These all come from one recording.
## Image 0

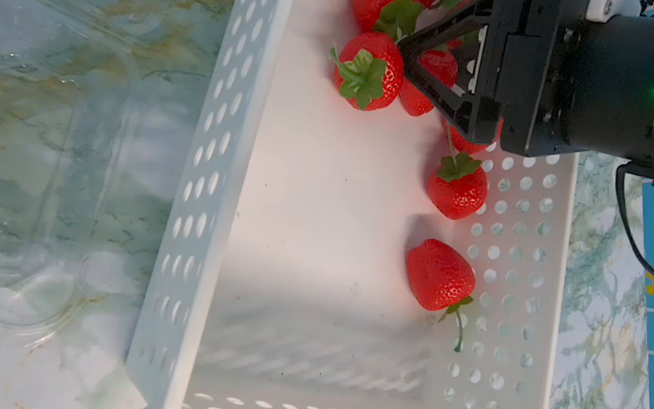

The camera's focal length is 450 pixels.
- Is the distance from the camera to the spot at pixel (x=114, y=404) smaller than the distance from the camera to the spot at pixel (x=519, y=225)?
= yes
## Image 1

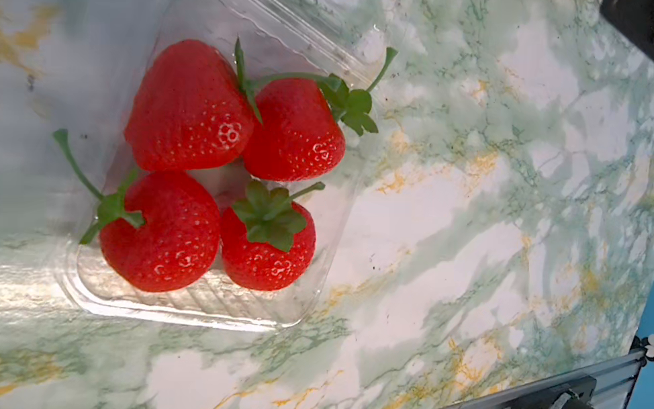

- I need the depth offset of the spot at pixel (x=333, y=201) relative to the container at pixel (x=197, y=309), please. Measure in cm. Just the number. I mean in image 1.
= 3.3
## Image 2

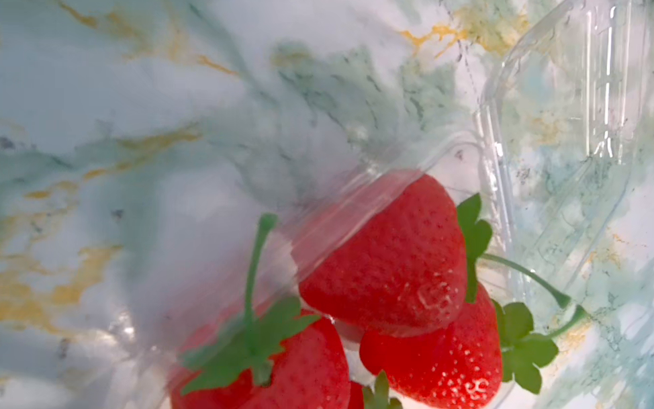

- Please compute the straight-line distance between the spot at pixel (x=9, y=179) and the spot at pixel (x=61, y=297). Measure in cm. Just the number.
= 2.5
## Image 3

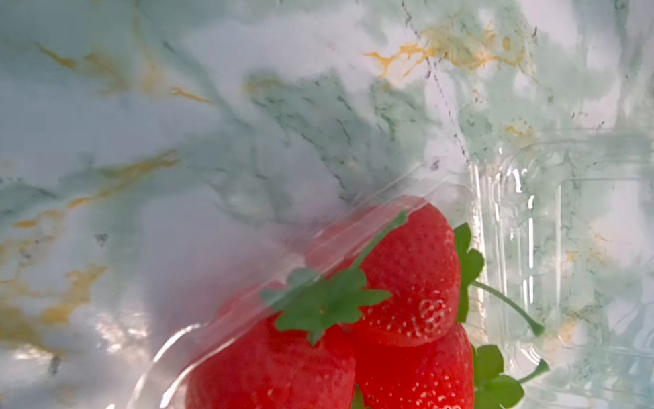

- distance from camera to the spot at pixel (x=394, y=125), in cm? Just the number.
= 14.5
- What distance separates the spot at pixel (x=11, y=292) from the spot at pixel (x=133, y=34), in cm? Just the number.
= 5.7
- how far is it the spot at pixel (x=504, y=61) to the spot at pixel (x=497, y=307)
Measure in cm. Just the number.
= 10.4
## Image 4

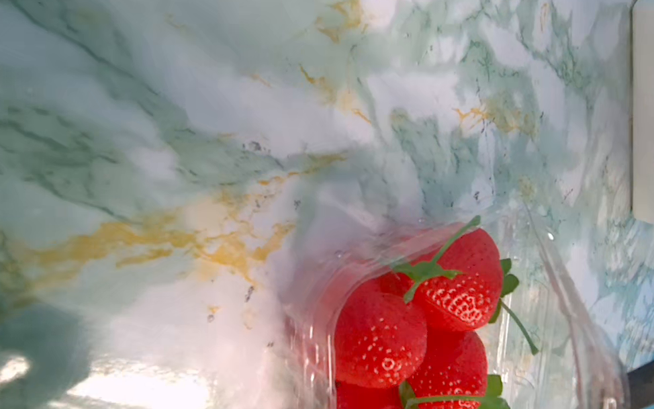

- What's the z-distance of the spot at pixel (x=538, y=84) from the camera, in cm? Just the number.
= 22.8
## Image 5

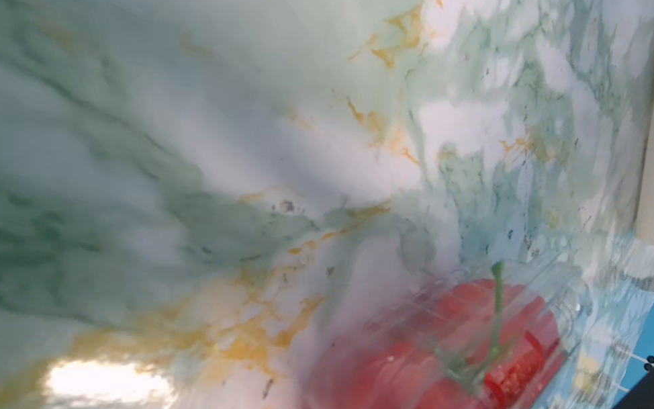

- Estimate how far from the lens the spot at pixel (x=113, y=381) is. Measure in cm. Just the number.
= 7.9
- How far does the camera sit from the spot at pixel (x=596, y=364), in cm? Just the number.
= 43.4
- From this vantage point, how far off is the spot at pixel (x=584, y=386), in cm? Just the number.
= 42.6
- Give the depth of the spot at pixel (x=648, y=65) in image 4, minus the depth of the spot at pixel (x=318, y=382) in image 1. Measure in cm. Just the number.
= 3.9
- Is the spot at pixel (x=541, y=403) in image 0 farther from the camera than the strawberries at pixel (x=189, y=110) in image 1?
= yes
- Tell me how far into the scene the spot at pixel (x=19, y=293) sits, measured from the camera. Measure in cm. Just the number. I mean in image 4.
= 10.0
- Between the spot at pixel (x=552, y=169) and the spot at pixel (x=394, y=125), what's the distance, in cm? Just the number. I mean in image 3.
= 10.1
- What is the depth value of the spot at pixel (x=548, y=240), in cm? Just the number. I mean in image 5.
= 22.3
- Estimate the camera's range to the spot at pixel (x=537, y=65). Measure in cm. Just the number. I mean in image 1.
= 31.4
